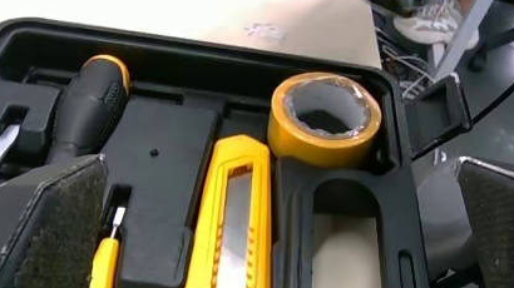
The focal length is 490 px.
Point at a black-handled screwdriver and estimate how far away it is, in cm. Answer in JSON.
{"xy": [89, 109], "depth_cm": 20.6}
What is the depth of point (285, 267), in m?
0.177
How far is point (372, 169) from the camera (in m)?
0.211
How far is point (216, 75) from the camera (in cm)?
23.6
